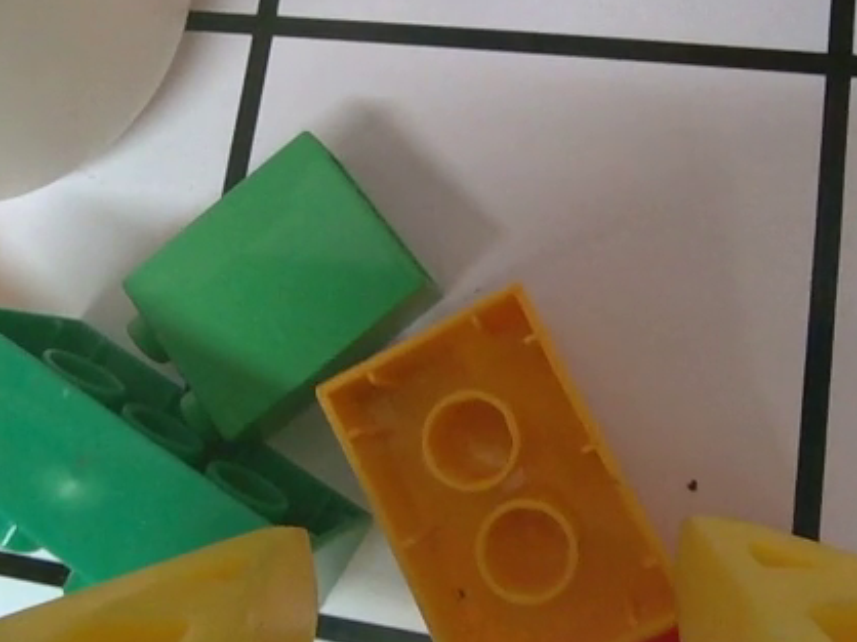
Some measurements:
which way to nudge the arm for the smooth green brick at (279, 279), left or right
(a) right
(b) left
b
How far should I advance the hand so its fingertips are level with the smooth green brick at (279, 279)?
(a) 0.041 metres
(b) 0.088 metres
a
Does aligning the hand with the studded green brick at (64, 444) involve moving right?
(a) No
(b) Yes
a
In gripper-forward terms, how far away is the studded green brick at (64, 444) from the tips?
0.017 metres.
